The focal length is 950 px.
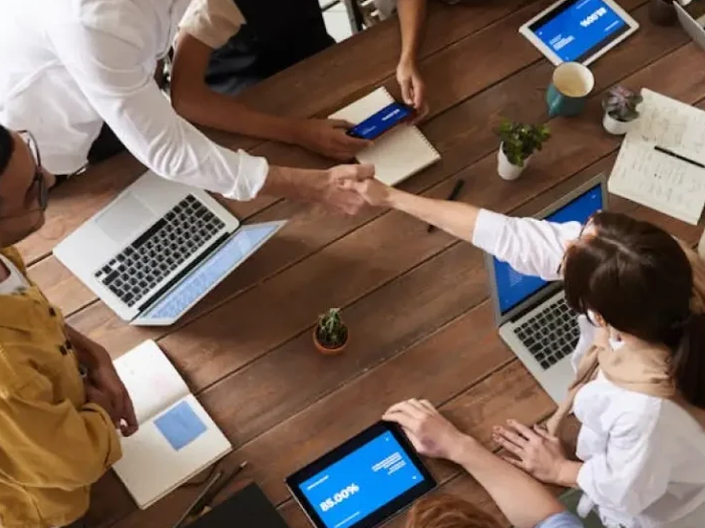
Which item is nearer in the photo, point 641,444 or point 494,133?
point 641,444

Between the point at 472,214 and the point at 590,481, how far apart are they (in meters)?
0.61

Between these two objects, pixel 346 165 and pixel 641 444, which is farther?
pixel 346 165

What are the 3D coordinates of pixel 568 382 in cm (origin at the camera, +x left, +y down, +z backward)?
(-46, 25, -201)

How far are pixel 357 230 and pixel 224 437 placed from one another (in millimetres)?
558

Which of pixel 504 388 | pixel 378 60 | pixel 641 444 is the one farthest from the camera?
pixel 378 60

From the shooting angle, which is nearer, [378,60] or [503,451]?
[503,451]

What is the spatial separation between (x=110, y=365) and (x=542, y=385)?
90 cm

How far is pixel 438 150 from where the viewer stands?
7.37 feet

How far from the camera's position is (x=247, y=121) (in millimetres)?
2199

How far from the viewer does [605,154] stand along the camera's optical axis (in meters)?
2.26

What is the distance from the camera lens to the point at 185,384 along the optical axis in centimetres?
196

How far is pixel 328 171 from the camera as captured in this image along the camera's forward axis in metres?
2.10

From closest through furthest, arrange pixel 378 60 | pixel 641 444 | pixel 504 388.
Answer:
pixel 641 444 → pixel 504 388 → pixel 378 60

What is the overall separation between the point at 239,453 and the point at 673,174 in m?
1.19

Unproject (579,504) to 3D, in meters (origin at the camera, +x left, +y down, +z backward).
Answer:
(-0.48, 0.51, -2.01)

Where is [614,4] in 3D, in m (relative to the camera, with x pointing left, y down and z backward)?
(-0.66, -0.66, -2.42)

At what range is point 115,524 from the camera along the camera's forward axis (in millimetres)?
1838

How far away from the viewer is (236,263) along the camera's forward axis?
2050 millimetres

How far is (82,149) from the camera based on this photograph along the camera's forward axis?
2173mm

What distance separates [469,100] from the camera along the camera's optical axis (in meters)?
2.31

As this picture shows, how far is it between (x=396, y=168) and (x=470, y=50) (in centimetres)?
40

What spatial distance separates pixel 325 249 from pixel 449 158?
0.38 meters
